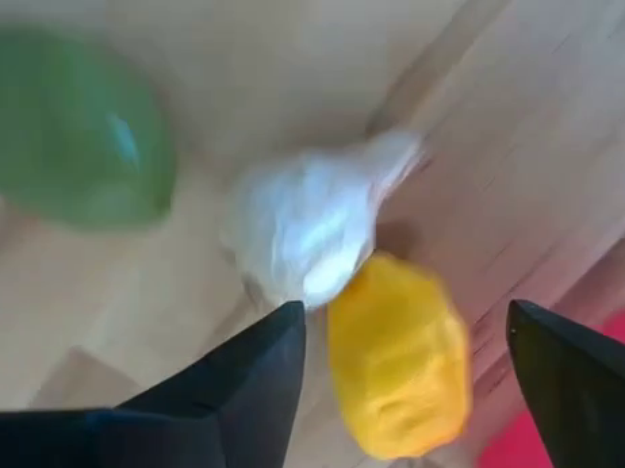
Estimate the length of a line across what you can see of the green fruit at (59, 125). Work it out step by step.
Actual span ~ 4.3 cm
Opposite edges: (32, 212), (85, 42)
Apparent span = sqrt((85 - 32)**2 + (212 - 42)**2) = 178 px
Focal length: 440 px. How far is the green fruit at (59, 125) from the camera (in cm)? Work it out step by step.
Depth = focal length * actual span / apparent span = 440 * 4.3 / 178 = 10.6 cm
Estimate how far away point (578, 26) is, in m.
0.136
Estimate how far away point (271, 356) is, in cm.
7.6
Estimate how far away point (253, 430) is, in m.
0.069
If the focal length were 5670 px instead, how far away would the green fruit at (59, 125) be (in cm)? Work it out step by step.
Depth = focal length * actual span / apparent span = 5670 * 4.3 / 178 = 137.0 cm
